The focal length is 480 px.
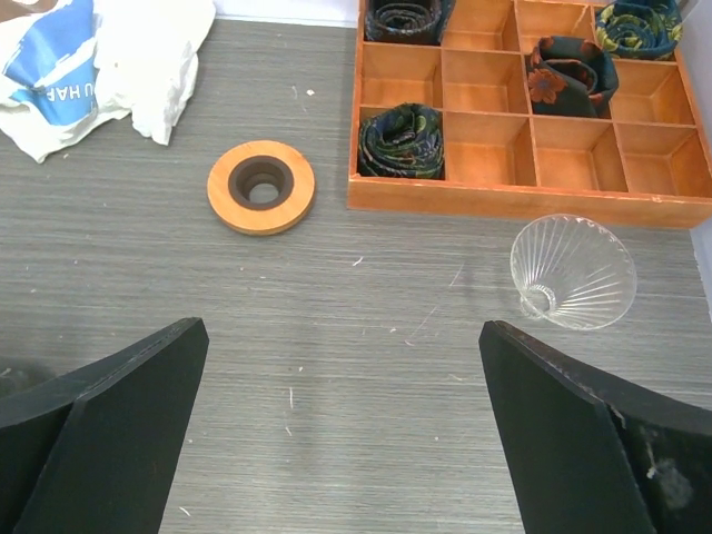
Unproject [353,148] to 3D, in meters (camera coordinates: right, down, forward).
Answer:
(-0.003, -0.109, 0.443)

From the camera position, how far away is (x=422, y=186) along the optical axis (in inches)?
16.99

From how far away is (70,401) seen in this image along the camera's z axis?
0.267 feet

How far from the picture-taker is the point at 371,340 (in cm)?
41.9

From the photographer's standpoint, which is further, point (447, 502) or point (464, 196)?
point (464, 196)

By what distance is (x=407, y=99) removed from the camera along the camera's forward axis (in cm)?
52.9

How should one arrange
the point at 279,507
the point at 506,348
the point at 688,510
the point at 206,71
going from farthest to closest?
the point at 206,71, the point at 279,507, the point at 506,348, the point at 688,510

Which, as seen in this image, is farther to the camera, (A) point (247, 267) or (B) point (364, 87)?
(B) point (364, 87)

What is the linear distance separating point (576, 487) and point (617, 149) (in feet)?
1.490

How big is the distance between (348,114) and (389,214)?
130 millimetres

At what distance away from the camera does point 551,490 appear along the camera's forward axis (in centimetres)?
10.0

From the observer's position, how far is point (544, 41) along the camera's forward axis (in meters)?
0.476

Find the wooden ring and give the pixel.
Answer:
(259, 185)

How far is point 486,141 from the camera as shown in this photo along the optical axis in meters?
0.501

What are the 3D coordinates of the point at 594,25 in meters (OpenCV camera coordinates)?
(0.260, -0.264, 0.527)

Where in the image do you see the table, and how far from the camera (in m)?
(384, 368), 0.410 m

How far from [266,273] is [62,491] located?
1.203ft

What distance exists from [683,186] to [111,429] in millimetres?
557

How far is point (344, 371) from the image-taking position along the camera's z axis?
1.337 feet
